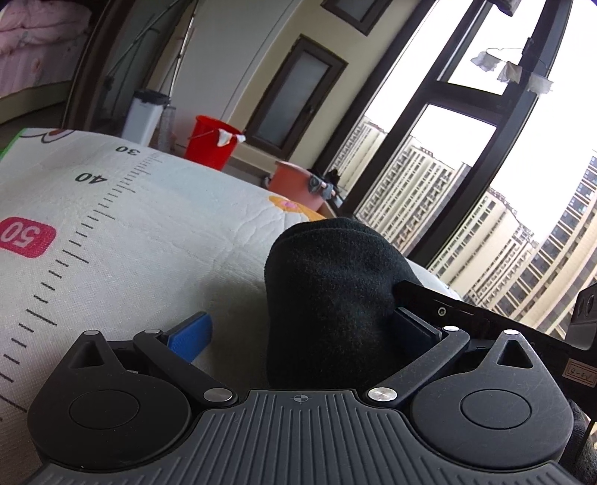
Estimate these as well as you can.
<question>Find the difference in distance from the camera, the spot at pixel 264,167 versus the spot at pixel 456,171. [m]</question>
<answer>1.04 m.</answer>
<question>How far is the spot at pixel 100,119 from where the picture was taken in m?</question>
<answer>1.28 m.</answer>
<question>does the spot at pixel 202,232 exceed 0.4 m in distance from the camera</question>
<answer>No.</answer>
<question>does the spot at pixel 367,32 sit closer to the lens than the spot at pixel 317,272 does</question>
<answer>No.</answer>
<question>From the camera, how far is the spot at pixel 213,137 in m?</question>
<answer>1.54 m.</answer>
